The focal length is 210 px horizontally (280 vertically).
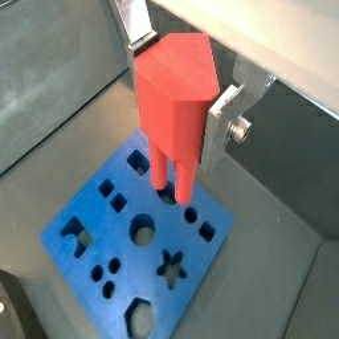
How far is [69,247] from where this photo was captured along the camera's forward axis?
32.4 centimetres

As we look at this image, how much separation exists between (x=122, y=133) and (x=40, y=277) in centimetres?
26.7

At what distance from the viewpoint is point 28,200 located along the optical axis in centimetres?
41.2

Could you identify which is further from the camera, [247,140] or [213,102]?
[247,140]

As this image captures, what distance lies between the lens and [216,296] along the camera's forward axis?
0.342 metres

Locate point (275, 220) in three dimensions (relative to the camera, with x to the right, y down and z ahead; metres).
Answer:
(0.212, 0.074, 0.394)

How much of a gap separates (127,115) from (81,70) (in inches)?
5.39

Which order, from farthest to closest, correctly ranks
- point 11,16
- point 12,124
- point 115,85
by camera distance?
point 115,85, point 12,124, point 11,16

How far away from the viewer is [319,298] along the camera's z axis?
1.089ft

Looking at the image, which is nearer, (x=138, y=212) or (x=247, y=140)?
(x=138, y=212)

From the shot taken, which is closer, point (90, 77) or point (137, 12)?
point (137, 12)

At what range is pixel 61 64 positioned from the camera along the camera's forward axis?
46.1 cm

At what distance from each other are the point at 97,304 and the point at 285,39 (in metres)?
0.316

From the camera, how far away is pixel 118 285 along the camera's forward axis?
0.989 ft

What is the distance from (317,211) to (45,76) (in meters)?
0.578

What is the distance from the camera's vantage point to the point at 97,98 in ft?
1.726

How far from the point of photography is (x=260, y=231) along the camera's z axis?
386 mm

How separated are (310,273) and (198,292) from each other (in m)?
0.196

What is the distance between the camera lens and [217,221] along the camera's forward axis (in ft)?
1.121

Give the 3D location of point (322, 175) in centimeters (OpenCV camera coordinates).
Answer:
(24.7, 0.7, 32.3)

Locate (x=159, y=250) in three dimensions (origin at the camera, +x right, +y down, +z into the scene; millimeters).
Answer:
(-10, 95, 322)

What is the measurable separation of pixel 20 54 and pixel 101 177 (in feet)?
0.819

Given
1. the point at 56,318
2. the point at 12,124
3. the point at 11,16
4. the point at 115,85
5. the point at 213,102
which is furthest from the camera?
the point at 115,85
